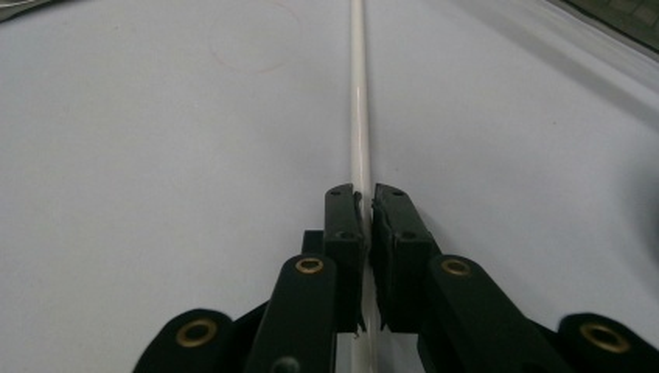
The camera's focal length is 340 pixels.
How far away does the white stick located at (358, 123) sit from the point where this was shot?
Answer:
approx. 12.5 centimeters
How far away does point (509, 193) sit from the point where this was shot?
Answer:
approx. 11.5 centimeters
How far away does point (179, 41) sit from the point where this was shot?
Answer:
approx. 14.0 centimeters
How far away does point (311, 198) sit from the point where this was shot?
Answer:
approx. 11.5 centimeters
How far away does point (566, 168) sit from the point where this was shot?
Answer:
approx. 11.9 centimeters
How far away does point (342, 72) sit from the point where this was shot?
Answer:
approx. 13.4 centimeters
